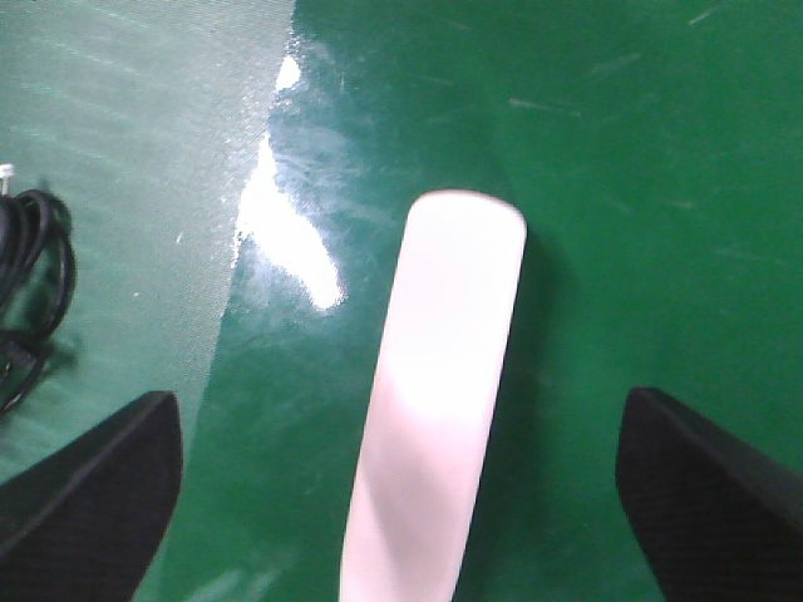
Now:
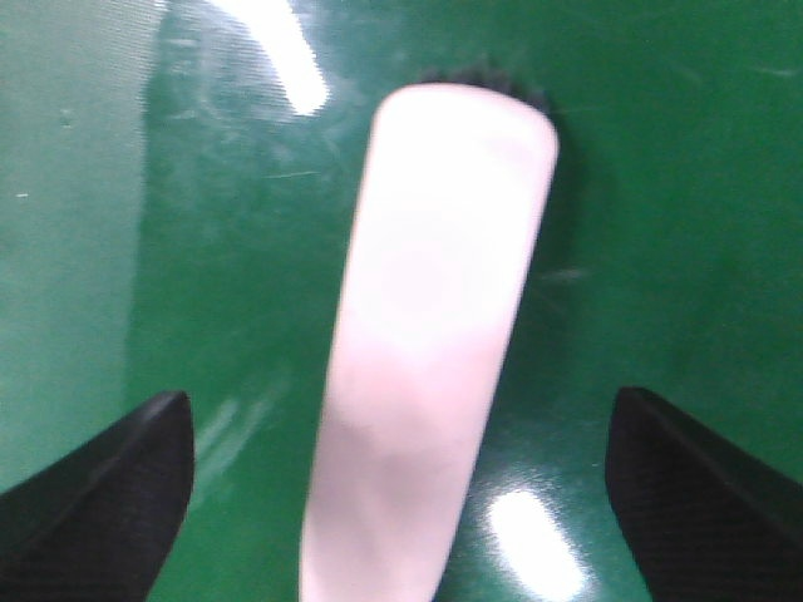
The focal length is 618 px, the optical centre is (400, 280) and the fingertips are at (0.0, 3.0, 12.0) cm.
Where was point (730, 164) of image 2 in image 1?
[659, 268]
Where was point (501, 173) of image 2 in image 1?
[489, 245]
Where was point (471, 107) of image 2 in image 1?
[469, 204]
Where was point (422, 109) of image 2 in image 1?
[438, 206]
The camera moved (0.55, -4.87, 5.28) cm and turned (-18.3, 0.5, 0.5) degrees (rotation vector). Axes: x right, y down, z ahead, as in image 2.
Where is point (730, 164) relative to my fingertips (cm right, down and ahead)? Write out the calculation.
Same point in image 1: (659, 268)
Lens distortion: small
With the camera's turn undone = (659, 268) rotated by (18.3, -0.5, -0.5) degrees = (667, 60)
Disparity in y = 60 − 164 = -104 px
Pixels from centre = 60 − 280 = -220 px
Depth = (focal length × move down − pixels from centre × move ahead) ÷ disparity = (618 × (-4.87) − (-220) × 5.28) ÷ (-104) = (-3009.66 − (-1161.6)) ÷ (-104) = -1848.06 ÷ (-104) = 17.8 cm
Right of the camera = (x − centre x) × depth ÷ focal length = (730 − 400) × 17.8 ÷ 618 = 9.5 cm
Down from the camera = (y − centre y) × depth ÷ focal length = (164 − 280) × 17.8 ÷ 618 = -3.3 cm
From the fingertips = (right, down, depth) − fingertips = (9.5, -3.3, 17.8) − (0.0, 3.0, 12.0) = (9.5, -6.3, 5.8) cm
Would closing now pinch that exact spot? no
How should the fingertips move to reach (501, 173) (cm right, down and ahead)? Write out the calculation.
Same point in image 1: (489, 245)
Lens distortion: small
With the camera's turn undone = (489, 245) rotated by (18.3, -0.5, -0.5) degrees = (489, 35)
Disparity in y = 35 − 173 = -138 px
Pixels from centre = 35 − 280 = -245 px
Depth = (focal length × move down − pixels from centre × move ahead) ÷ disparity = (618 × (-4.87) − (-245) × 5.28) ÷ (-138) = (-3009.66 − (-1293.6)) ÷ (-138) = -1716.06 ÷ (-138) = 12.4 cm
Right of the camera = (x − centre x) × depth ÷ focal length = (501 − 400) × 12.4 ÷ 618 = 2.0 cm
Down from the camera = (y − centre y) × depth ÷ focal length = (173 − 280) × 12.4 ÷ 618 = -2.1 cm
From the fingertips = (right, down, depth) − fingertips = (2.0, -2.1, 12.4) − (0.0, 3.0, 12.0) = (2.0, -5.1, 0.4) cm
Would closing now pinch that exact spot? no
